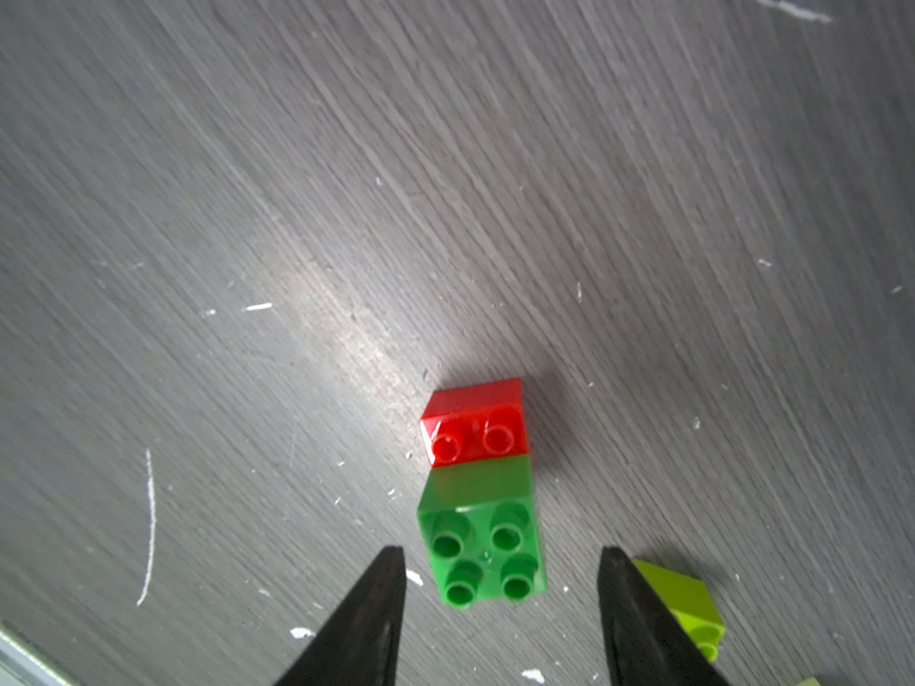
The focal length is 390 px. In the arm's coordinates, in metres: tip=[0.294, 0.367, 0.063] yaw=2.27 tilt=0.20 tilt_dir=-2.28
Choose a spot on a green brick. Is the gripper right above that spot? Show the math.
Green brick: pixel (484, 547)
Where the gripper would land: (516, 541)
Error right in the picture ≈ -0.008 m
Error up in the picture ≈ -0.004 m
Picture right, in the arm's axes = (cos(yaw), sin(yaw)) = (cos(2.27), sin(2.27)) = (-0.644, 0.765)
Picture up, in the arm's axes = (-sin(yaw), cos(yaw)) = (-0.765, -0.644)
Move = error right · picture right + error up · picture up = -0.008 · (-0.644, 0.765) + (-0.004) · (-0.765, -0.644) = (0.008, -0.004) m
New position = tip + move = (0.294, 0.367) + (0.008, -0.004) = (0.302, 0.363) m
Length of the move = √(0.008² + (-0.004)²) = 0.009 m
Lined up (within 0.02 m)? 0.009 < 0.02, so yes
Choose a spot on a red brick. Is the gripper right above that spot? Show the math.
Red brick: pixel (475, 424)
Where the gripper would land: (516, 541)
Error right in the picture ≈ -0.013 m
Error up in the picture ≈ 0.022 m
Picture right, in the arm's axes = (cos(yaw), sin(yaw)) = (cos(2.27), sin(2.27)) = (-0.644, 0.765)
Picture up, in the arm's axes = (-sin(yaw), cos(yaw)) = (-0.765, -0.644)
Move = error right · picture right + error up · picture up = -0.013 · (-0.644, 0.765) + 0.022 · (-0.765, -0.644) = (-0.008, -0.024) m
New position = tip + move = (0.294, 0.367) + (-0.008, -0.024) = (0.286, 0.343) m
Length of the move = √((-0.008)² + (-0.024)²) = 0.025 m
Lined up (within 0.02 m)? 0.025 ≥ 0.02, so no
